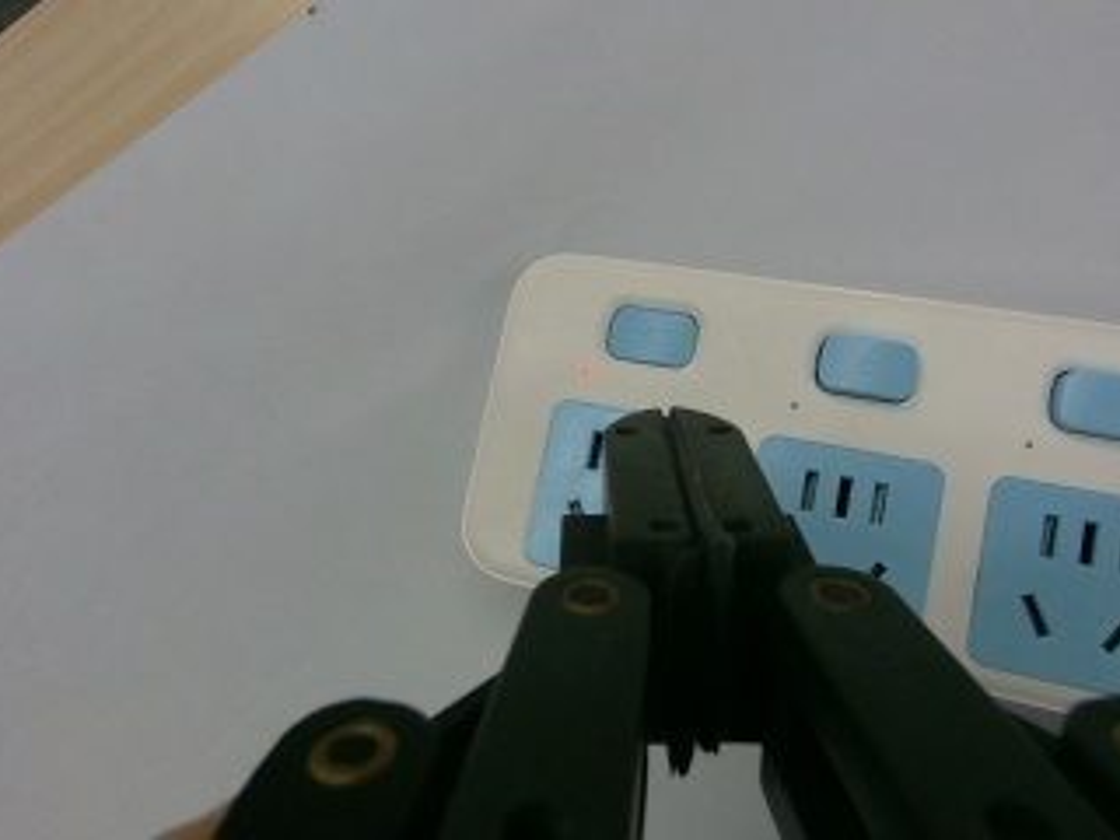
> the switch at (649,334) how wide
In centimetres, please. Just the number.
1
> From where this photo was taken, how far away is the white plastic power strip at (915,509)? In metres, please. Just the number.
0.14
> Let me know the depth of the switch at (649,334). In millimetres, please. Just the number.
155
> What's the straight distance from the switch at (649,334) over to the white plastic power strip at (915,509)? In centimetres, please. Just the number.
6
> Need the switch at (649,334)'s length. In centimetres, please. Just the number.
2
